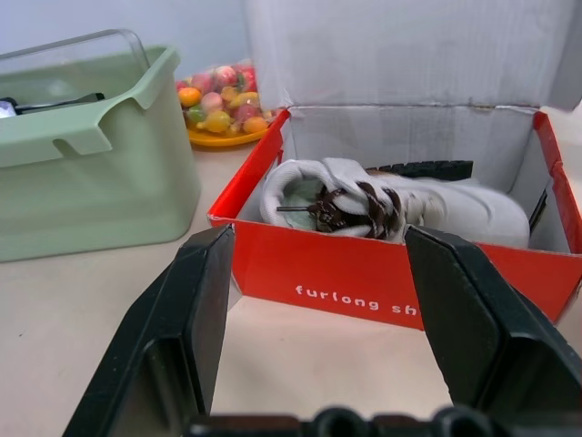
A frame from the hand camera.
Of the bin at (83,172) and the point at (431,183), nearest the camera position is the point at (431,183).
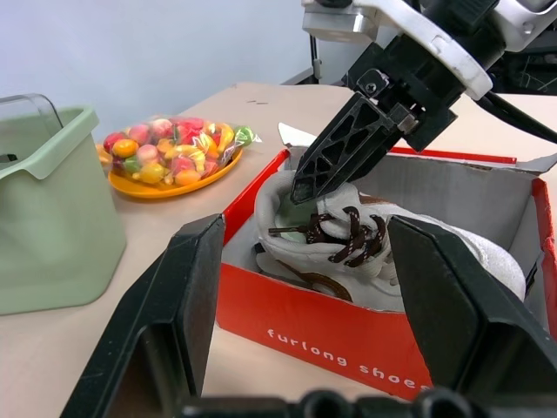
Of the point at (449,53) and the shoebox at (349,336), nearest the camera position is the point at (449,53).
